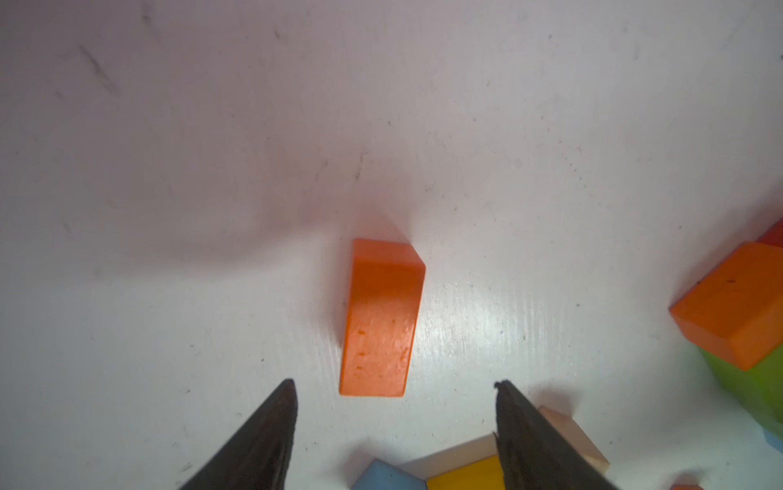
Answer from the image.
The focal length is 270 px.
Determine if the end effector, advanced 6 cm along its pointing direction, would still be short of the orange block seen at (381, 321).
No

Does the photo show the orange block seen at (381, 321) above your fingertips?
Yes

